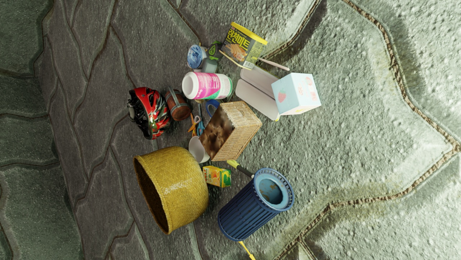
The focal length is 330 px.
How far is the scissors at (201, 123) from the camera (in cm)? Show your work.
Edge pixels: (200, 104), (199, 135)
Real size across the view ≈ 12.5 cm
Apparent size = sqrt((200 - 199)^2 + (135 - 104)^2) = 31 px
Depth = focal length * real size / apparent size = 330 * 12.5 / 31 = 133.1 cm
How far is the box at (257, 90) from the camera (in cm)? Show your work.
Edge pixels: (235, 87), (279, 117)
Real size across the view ≈ 16.8 cm
Apparent size = sqrt((279 - 235)^2 + (117 - 87)^2) = 53 px
Depth = focal length * real size / apparent size = 330 * 16.8 / 53 = 104.6 cm
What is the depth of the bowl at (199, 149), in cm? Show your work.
Edge pixels: (191, 137), (205, 162)
Real size across the view ≈ 10.9 cm
Apparent size = sqrt((205 - 191)^2 + (162 - 137)^2) = 29 px
Depth = focal length * real size / apparent size = 330 * 10.9 / 29 = 124.0 cm
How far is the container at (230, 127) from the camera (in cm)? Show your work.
Edge pixels: (248, 105), (210, 157)
Real size across the view ≈ 21.4 cm
Apparent size = sqrt((248 - 210)^2 + (157 - 105)^2) = 64 px
Depth = focal length * real size / apparent size = 330 * 21.4 / 64 = 110.3 cm
